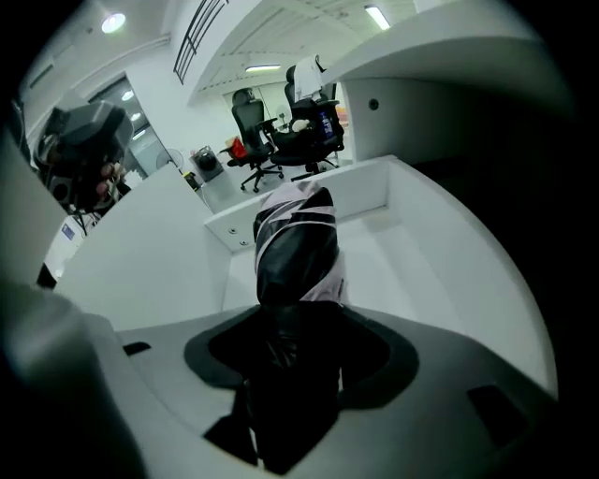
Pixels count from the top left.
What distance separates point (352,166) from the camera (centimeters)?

Approximately 16.5 cm

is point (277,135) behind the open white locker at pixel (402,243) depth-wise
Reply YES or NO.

YES

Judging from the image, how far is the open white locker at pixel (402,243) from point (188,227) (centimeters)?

Approximately 28.7 cm

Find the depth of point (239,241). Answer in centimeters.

Approximately 22.9 cm

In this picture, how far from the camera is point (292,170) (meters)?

Approximately 1.777 m

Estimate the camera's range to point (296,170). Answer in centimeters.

Approximately 173.9 cm

